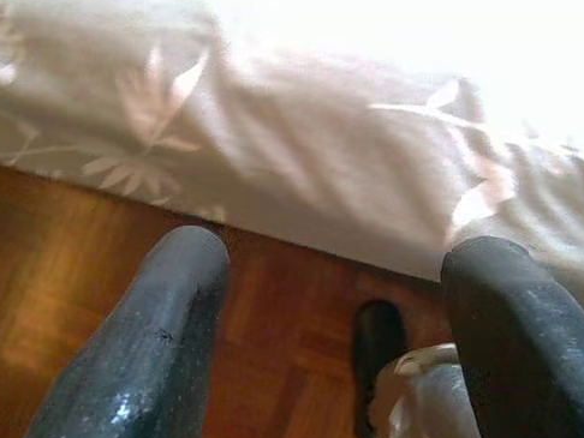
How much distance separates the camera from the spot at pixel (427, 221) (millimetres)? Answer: Maybe 269 mm.
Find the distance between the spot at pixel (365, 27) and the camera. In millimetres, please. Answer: 257 mm or so.
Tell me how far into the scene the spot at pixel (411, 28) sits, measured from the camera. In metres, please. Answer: Depth: 0.258 m.
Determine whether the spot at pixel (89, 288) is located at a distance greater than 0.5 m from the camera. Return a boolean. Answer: true
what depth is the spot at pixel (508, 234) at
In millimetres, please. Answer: About 264 mm from the camera.
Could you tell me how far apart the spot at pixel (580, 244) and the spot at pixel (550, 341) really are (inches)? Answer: Looks like 9.2 in.
